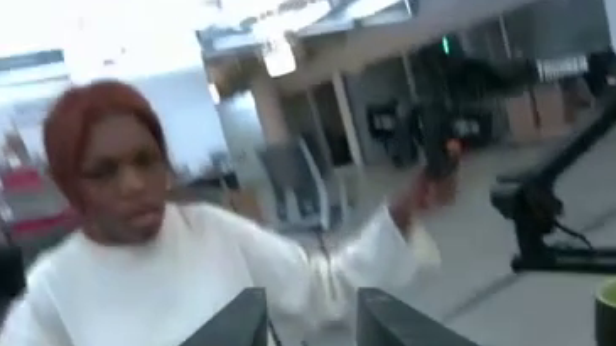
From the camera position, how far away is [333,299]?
81.8cm

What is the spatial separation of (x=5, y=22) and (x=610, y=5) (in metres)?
4.657

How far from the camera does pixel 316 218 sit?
143.36 inches

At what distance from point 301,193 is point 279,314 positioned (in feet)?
9.532

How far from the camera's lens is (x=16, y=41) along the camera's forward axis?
11.233ft

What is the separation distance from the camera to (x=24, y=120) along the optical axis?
3.332 metres

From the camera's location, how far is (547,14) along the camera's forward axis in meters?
5.086

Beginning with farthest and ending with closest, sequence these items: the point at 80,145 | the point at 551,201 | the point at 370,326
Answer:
1. the point at 551,201
2. the point at 80,145
3. the point at 370,326

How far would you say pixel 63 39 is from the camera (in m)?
3.621

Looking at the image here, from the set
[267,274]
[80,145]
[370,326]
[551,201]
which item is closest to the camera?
[370,326]

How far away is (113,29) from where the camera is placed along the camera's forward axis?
3867 millimetres

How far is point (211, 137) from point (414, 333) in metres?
4.435

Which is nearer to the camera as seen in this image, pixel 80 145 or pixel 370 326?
pixel 370 326

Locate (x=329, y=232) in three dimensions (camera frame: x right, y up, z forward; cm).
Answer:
(13.3, -39.1, 357.9)

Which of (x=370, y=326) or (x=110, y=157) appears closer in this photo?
(x=370, y=326)

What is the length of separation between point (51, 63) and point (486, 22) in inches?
150.38

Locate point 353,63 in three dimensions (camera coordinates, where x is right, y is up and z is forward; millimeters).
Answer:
(405, 1010, 5256)

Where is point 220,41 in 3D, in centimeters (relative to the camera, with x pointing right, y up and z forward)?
(-76.0, 111.1, 469.6)

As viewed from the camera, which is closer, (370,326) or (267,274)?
(370,326)

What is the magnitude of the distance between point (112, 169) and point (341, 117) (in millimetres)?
4654

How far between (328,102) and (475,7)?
158.8 cm

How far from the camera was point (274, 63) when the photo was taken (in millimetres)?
4941

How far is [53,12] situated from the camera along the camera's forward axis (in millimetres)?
3589
